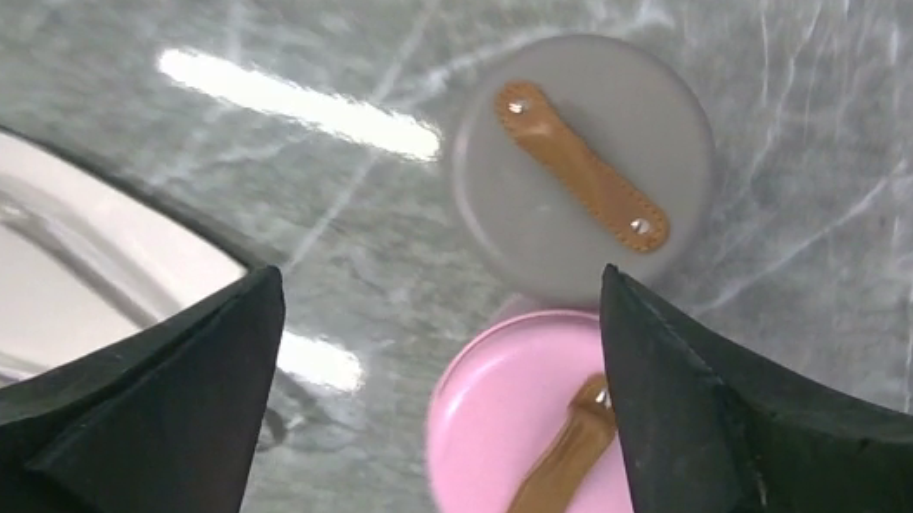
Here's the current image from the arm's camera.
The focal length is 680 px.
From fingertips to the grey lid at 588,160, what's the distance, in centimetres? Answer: About 11.7 cm from the grey lid at 588,160.
